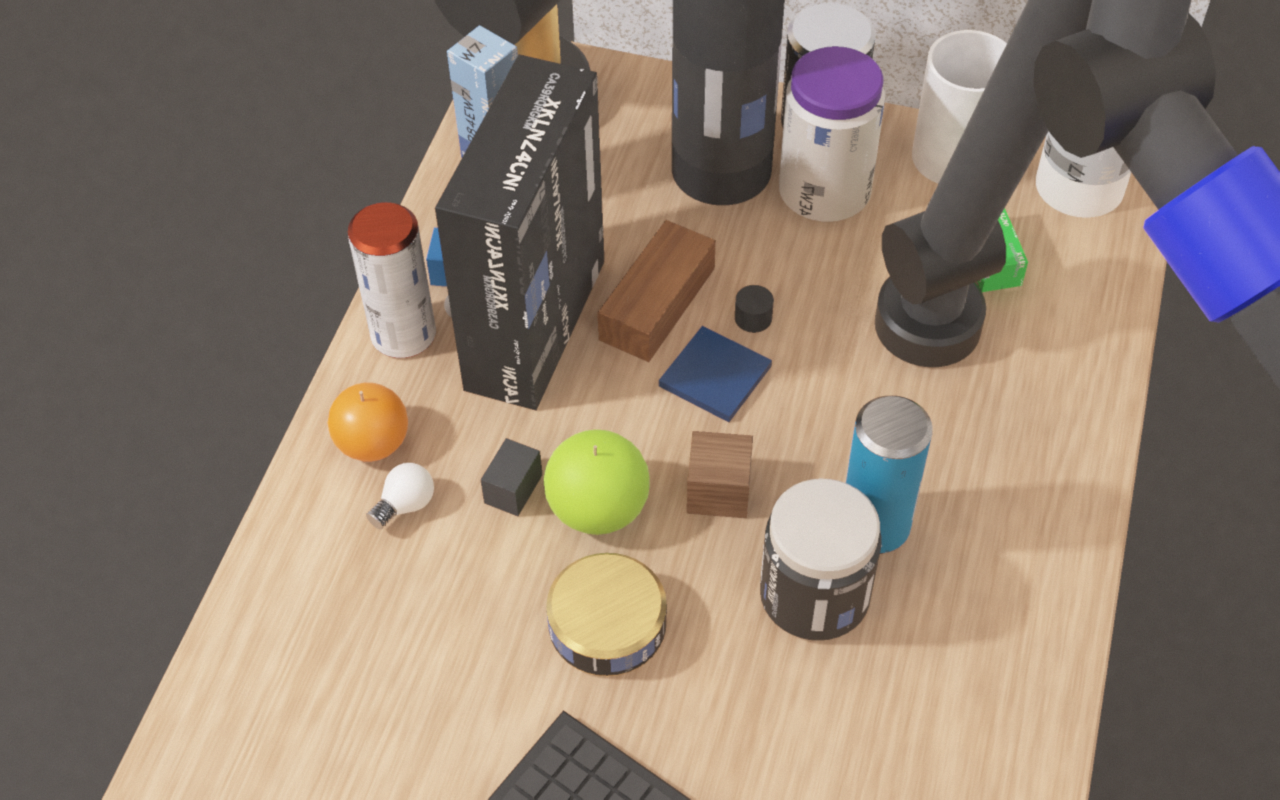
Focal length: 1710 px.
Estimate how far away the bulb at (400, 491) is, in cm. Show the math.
Actual span ≈ 4.6 cm
Endpoints: (375, 505), (430, 476)
Apparent span = √((430 - 375)² + (505 - 476)²) = 62 px
Depth = focal length · actual span / apparent span = 1710 · 4.6 / 62 = 126.9 cm
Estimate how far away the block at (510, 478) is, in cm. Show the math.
Actual span ≈ 5.2 cm
Endpoints: (494, 506), (529, 447)
Apparent span = √((529 - 494)² + (506 - 447)²) = 69 px
Depth = focal length · actual span / apparent span = 1710 · 5.2 / 69 = 128.9 cm
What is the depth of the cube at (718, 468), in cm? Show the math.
Actual span ≈ 6.2 cm
Endpoints: (715, 515), (722, 433)
Apparent span = √((722 - 715)² + (515 - 433)²) = 82 px
Depth = focal length · actual span / apparent span = 1710 · 6.2 / 82 = 129.3 cm
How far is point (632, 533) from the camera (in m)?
1.280
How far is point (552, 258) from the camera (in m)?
1.276
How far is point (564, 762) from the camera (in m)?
1.158
